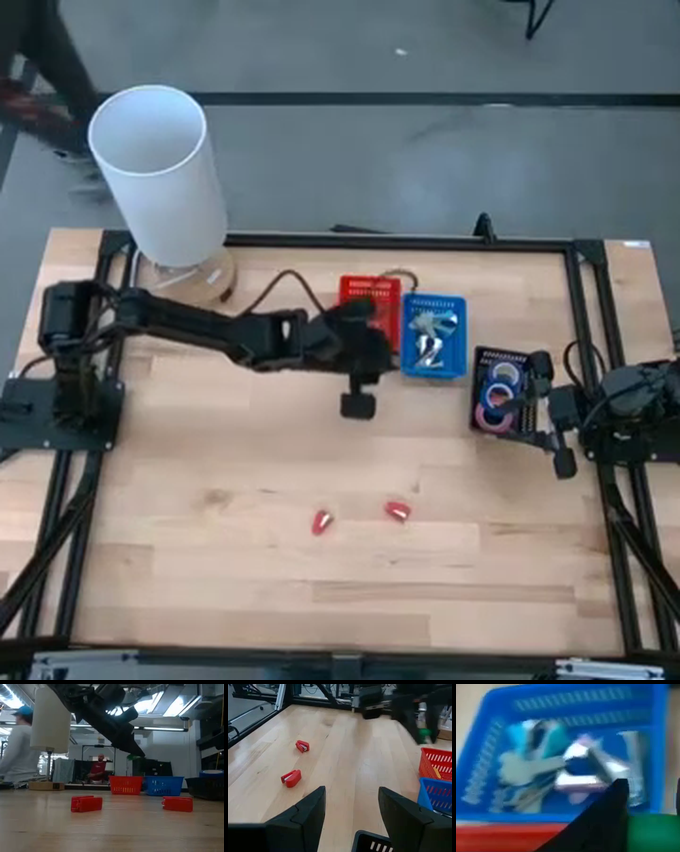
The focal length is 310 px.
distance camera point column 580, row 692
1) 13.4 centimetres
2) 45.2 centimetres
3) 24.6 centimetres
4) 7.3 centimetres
3
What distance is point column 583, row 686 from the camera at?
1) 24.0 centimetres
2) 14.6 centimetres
1
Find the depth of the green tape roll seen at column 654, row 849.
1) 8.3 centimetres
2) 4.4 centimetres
1
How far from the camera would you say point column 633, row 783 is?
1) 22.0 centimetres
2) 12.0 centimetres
1
